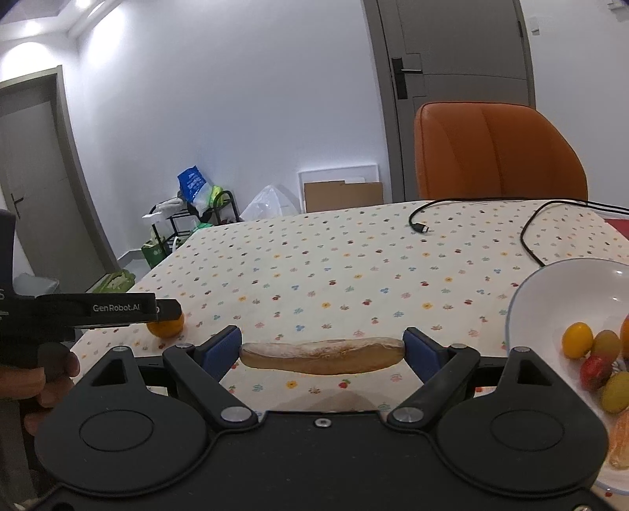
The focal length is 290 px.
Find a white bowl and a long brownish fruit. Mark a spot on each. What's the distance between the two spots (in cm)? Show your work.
White bowl: at (550, 283), depth ≈ 17.5 cm
Long brownish fruit: at (322, 356), depth ≈ 12.0 cm
Gap across the image ≈ 17.7 cm
Depth gap = 17.5 - 12.0 = 5.5 cm
Total distance = √(gap across the image² + depth gap²) = √(17.7² + 5.5²) = 18.5 cm
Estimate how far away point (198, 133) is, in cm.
165.9
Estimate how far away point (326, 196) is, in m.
1.640
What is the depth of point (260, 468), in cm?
4.1
